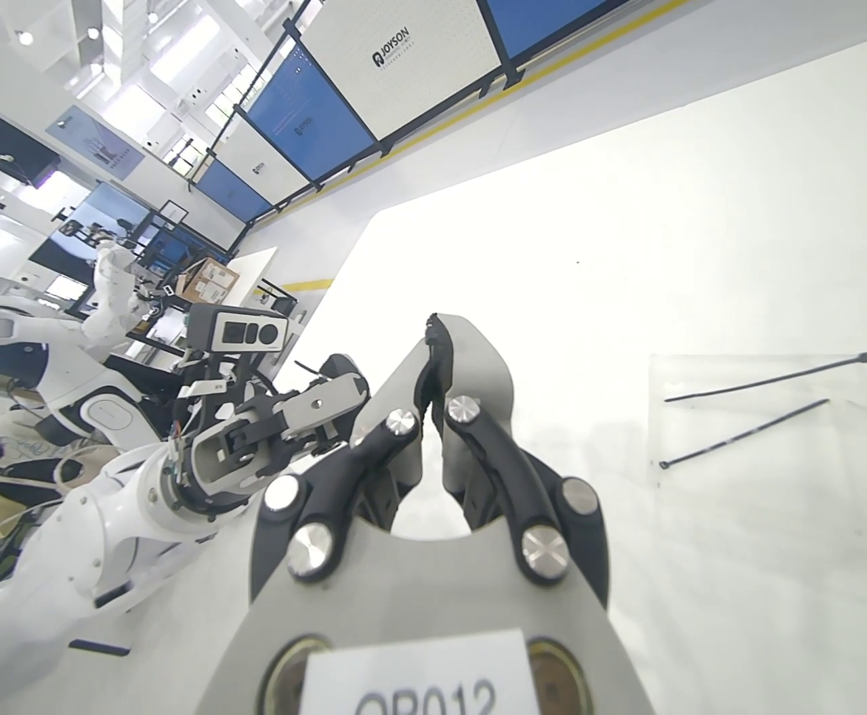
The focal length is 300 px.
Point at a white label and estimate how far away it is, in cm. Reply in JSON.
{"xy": [479, 674], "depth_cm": 4.3}
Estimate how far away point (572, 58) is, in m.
1.799
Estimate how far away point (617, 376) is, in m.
0.268
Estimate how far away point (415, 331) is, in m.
0.451
